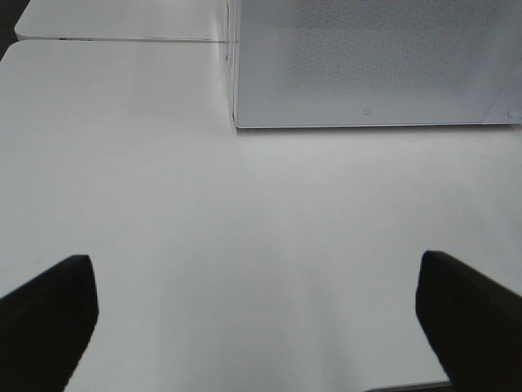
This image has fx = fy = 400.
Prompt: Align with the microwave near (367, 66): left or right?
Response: right

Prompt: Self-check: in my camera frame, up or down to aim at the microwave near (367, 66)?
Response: I'd say up.

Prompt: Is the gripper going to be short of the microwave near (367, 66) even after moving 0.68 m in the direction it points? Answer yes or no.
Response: No.

